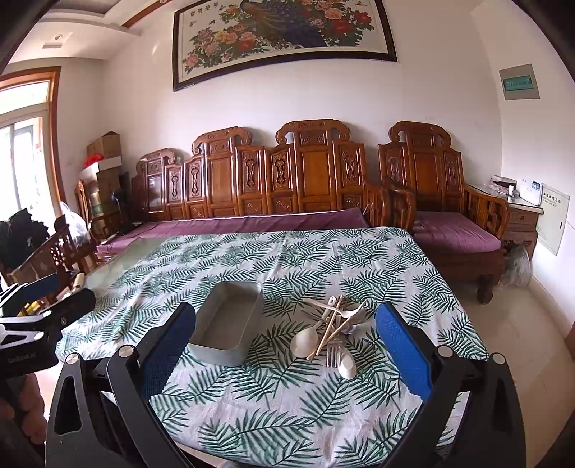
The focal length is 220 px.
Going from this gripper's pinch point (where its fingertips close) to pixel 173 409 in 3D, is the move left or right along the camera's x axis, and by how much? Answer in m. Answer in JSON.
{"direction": "left", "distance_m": 0.195}

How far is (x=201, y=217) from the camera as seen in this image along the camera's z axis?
1.69m

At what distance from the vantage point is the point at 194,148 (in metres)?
1.58

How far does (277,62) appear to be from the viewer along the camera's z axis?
123.2 centimetres

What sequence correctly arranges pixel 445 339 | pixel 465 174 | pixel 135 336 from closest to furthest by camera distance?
pixel 445 339
pixel 135 336
pixel 465 174

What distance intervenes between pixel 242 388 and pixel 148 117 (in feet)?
7.37

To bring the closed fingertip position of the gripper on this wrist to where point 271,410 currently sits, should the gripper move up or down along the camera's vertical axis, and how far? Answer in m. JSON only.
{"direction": "down", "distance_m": 0.226}

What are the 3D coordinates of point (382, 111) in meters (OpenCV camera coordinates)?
(0.686, -0.937, 1.277)

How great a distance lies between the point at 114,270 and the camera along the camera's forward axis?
73.4 centimetres

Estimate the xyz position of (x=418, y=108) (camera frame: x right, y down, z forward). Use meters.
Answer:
(0.970, -0.987, 1.200)

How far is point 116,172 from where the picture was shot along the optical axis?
1.64 metres

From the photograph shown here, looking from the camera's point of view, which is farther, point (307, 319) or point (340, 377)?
point (307, 319)

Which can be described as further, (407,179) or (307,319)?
(407,179)

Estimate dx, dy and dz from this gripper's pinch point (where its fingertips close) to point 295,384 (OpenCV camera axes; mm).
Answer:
(14, 201, 189)

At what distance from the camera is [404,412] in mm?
229

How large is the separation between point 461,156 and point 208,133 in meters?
2.02

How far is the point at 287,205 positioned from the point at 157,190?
121.3 centimetres

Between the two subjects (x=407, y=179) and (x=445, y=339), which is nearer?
(x=445, y=339)

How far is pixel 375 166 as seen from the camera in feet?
4.71

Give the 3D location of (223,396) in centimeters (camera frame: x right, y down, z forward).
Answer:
(-10.7, 25.9, 29.7)

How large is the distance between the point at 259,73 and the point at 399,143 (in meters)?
1.16

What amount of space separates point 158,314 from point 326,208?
125.6 centimetres

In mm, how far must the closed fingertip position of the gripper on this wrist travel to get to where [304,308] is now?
388

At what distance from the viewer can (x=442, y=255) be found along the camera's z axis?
2.892ft

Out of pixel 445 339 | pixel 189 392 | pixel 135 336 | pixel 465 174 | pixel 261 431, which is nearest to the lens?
pixel 261 431

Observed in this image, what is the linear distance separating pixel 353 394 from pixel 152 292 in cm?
61.4

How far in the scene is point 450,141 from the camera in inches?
46.85
